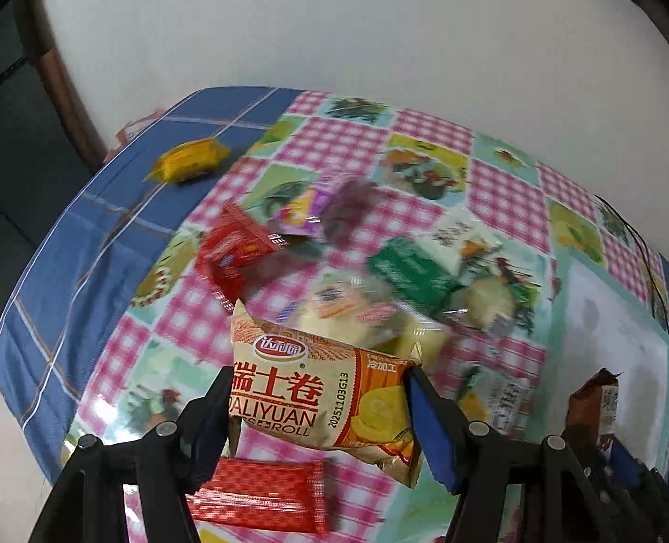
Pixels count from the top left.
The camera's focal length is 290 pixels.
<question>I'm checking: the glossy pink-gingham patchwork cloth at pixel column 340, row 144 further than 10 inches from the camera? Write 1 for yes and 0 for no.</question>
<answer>1</answer>
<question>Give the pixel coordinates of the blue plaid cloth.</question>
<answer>column 72, row 256</answer>
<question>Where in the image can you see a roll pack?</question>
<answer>column 321, row 393</answer>
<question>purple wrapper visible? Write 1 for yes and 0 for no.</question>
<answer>1</answer>
